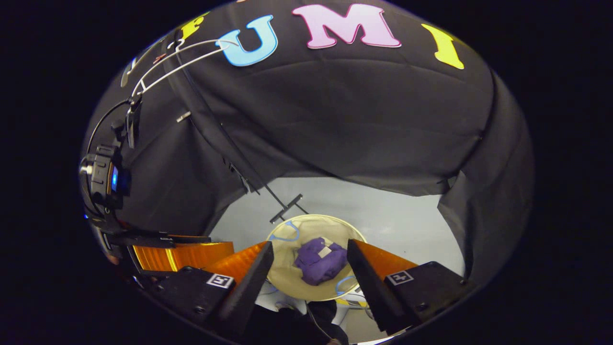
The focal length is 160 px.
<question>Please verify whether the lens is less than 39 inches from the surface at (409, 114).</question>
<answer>yes</answer>
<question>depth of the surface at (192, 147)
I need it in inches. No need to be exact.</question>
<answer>32 inches</answer>
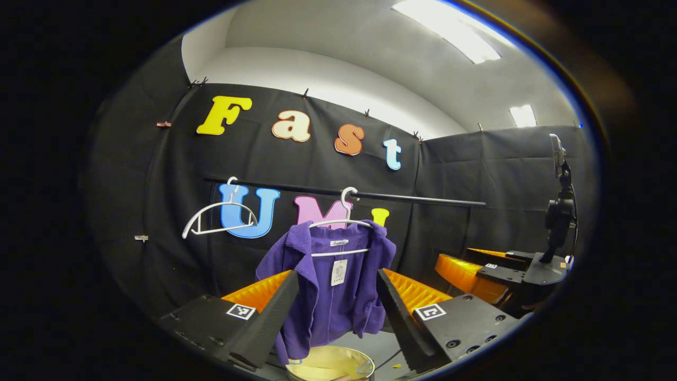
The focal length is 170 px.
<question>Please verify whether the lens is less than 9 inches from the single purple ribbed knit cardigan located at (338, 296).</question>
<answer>no</answer>
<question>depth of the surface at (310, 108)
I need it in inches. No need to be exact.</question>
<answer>40 inches</answer>
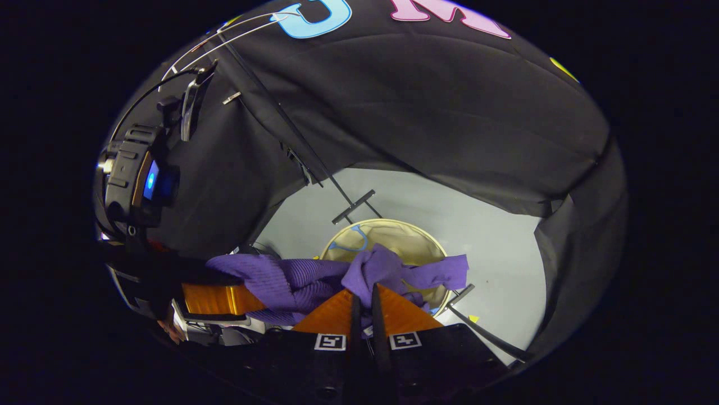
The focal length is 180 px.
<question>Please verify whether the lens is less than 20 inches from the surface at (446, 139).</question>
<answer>no</answer>
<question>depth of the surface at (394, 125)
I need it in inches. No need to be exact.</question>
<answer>27 inches</answer>
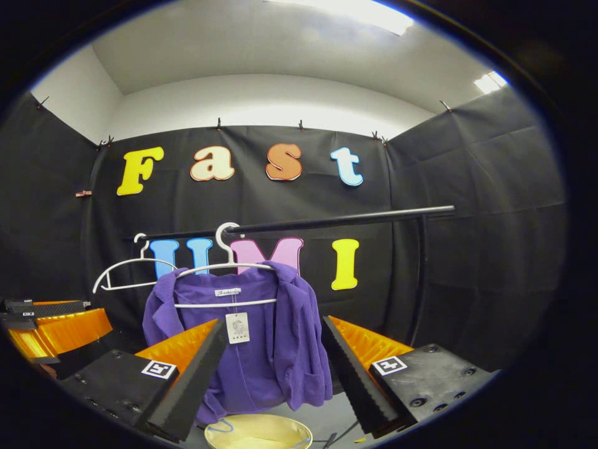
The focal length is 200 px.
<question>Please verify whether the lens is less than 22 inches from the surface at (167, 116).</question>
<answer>no</answer>
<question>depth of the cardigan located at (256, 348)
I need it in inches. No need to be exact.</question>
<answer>14 inches</answer>
